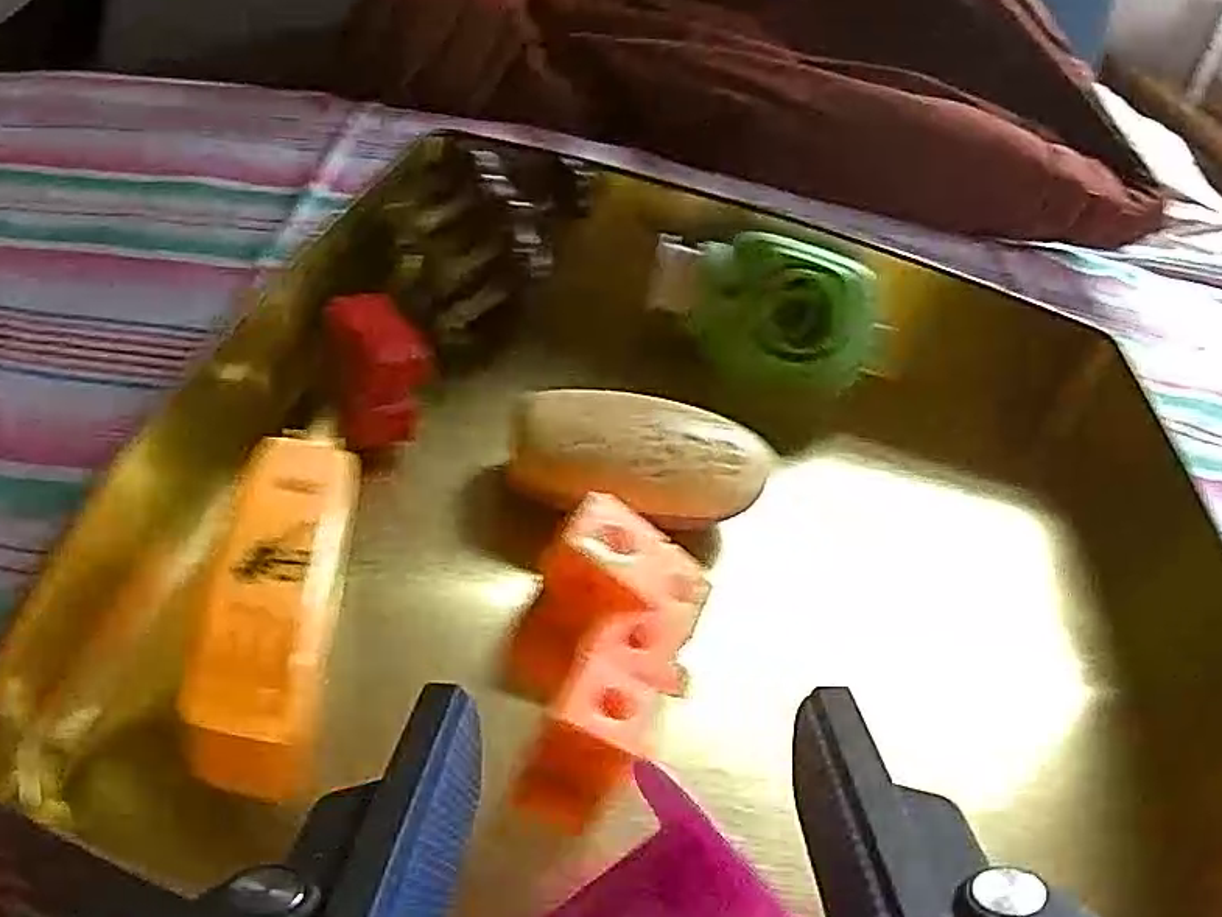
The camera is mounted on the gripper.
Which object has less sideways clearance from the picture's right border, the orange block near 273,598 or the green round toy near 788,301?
The green round toy

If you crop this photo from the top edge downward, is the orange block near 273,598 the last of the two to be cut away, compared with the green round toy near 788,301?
Yes

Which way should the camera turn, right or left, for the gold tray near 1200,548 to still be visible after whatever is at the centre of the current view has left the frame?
Right

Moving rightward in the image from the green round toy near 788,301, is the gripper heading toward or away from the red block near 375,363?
Away from

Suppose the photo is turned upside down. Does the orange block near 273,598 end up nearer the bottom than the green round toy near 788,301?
No

